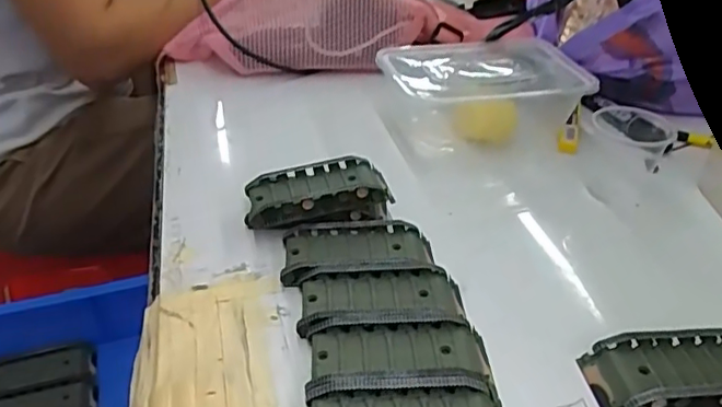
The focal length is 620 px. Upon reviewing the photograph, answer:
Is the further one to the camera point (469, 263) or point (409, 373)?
point (469, 263)

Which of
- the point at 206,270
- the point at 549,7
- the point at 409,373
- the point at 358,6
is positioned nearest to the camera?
the point at 409,373

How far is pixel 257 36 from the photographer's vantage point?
25.70 inches

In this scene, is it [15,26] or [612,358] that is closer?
[612,358]

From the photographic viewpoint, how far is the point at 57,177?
2.513ft

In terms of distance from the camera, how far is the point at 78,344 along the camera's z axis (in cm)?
65.2

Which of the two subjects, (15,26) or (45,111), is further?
(45,111)

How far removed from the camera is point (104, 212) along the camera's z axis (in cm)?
79.1

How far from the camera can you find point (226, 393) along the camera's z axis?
1.047ft

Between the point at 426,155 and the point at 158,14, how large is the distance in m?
0.365

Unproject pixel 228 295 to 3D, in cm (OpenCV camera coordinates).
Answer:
(-8.2, 5.7, 38.4)

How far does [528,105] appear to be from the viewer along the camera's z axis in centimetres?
52.5

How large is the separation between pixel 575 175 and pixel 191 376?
34.6cm

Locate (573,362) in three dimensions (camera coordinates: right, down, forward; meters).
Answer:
(0.118, 0.088, 0.346)

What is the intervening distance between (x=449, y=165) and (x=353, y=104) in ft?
0.526

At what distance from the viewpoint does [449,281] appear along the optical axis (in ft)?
1.263

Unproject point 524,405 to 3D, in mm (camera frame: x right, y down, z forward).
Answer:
(84, 104, 320)

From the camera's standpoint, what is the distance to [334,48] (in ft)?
2.122

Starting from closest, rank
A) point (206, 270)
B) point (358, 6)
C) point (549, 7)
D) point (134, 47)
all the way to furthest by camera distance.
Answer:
point (206, 270), point (549, 7), point (358, 6), point (134, 47)

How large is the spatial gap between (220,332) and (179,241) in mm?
92

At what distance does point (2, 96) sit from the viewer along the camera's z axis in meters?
0.738

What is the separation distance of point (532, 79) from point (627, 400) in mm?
295

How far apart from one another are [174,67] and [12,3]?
0.542 ft
